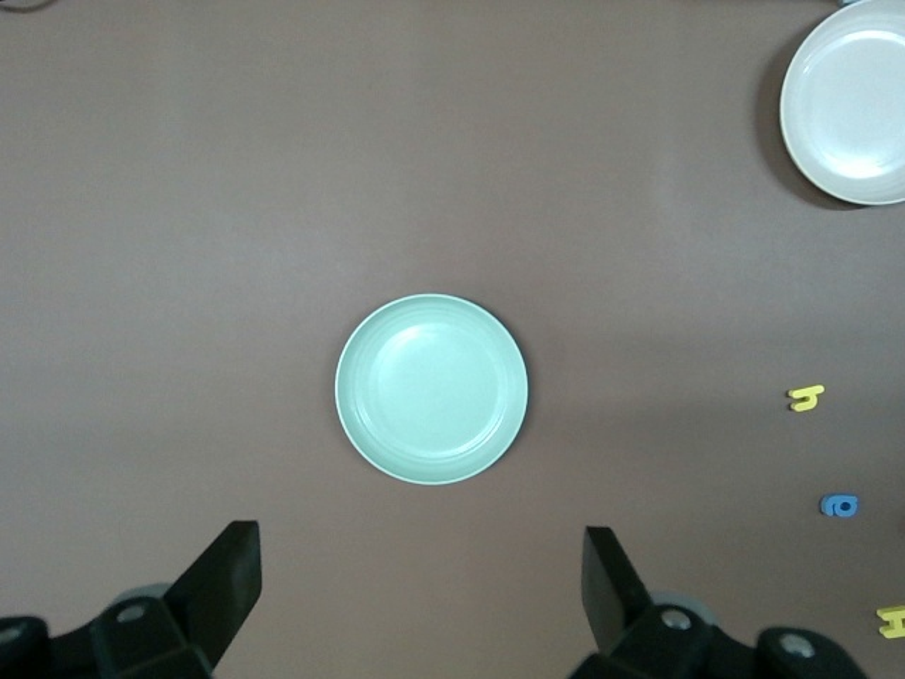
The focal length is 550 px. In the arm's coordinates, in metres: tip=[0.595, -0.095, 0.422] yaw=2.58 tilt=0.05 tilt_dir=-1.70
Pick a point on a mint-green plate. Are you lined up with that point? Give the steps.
Mint-green plate: at (431, 375)
Going straight down, the gripper lands at: (455, 385)
Gap right in the image ≈ -0.026 m
Gap up in the image ≈ 0.011 m
Image right, in the arm's axes = (cos(yaw), sin(yaw)) = (cos(2.58), sin(2.58)) = (-0.846, 0.533)
Image up, in the arm's axes = (-sin(yaw), cos(yaw)) = (-0.533, -0.846)
Move = gap right × image right + gap up × image up = -0.026 × (-0.846, 0.533) + 0.011 × (-0.533, -0.846) = (0.016, -0.023) m
Goal = tip + move = (0.595, -0.095) + (0.016, -0.023) = (0.611, -0.118) m
Length of the move = √(0.016² + (-0.023)²) = 0.028 m
Lined up (within 0.02 m)? 0.028 ≥ 0.02, so no
